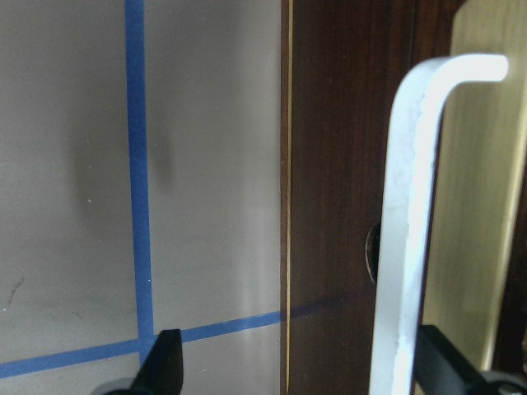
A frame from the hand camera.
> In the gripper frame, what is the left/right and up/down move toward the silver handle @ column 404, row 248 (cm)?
3.1 to the right, 4.6 up
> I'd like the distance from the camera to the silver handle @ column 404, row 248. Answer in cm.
11.9
